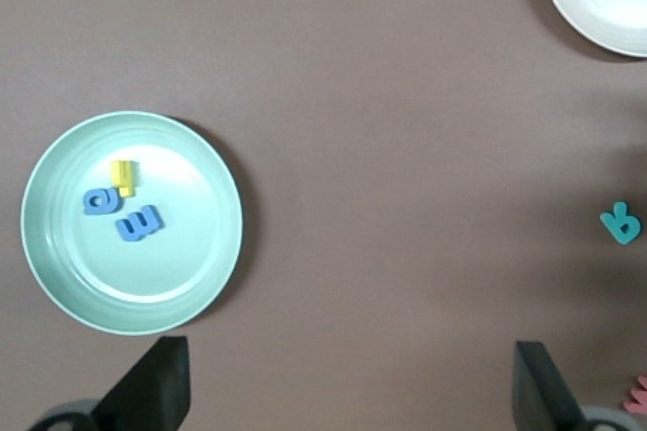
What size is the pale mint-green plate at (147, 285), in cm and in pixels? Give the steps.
Real size ≈ 19.9 cm
Edges: (132, 111), (132, 333)
Size in pixels = 333 - 111 = 222 px
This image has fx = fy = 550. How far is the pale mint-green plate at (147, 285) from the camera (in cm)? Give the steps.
Depth = focal length × real size / size in pixels = 550 × 19.9 / 222 = 49.3 cm
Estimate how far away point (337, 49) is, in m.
0.510
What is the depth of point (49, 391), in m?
0.515
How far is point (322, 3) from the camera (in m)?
0.509
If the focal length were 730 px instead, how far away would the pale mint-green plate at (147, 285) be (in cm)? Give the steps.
Depth = focal length × real size / size in pixels = 730 × 19.9 / 222 = 65.4 cm
